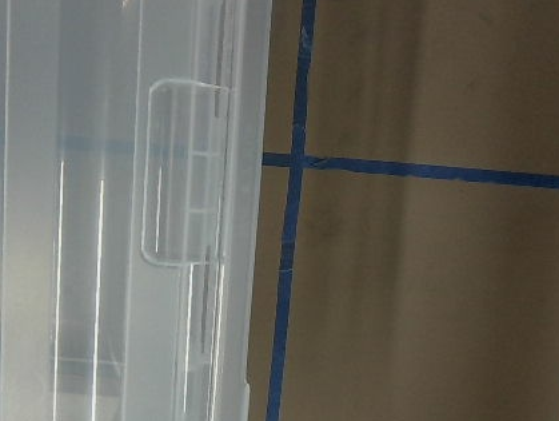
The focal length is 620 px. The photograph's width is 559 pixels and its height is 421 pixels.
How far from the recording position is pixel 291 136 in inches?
18.27

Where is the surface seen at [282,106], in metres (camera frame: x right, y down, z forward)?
(0.002, -0.077, 0.462)

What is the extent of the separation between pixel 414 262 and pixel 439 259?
1.9 centimetres

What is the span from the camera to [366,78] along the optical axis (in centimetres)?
46.1

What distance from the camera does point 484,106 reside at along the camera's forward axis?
465mm

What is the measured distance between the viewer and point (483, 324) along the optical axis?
0.482 meters

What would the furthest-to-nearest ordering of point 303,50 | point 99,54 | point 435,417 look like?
point 435,417 → point 303,50 → point 99,54

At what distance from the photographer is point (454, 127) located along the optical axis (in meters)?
0.466

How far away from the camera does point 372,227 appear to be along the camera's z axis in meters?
0.472

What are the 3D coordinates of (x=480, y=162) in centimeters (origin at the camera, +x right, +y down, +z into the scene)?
(15.1, -3.6, 46.9)

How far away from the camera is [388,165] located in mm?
468

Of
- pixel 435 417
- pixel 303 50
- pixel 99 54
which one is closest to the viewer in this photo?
pixel 99 54

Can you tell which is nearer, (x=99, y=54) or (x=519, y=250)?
(x=99, y=54)

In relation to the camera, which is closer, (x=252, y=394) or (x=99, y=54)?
(x=99, y=54)

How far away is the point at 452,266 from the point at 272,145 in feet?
0.546

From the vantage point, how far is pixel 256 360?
479 mm

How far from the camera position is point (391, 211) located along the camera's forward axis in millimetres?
471

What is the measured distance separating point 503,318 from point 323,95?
221mm

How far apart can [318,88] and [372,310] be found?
0.174 meters

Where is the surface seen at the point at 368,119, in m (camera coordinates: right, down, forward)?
(0.067, -0.068, 0.464)

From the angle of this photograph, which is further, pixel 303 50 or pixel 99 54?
pixel 303 50

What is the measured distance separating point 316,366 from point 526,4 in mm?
312

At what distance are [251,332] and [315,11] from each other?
246 millimetres
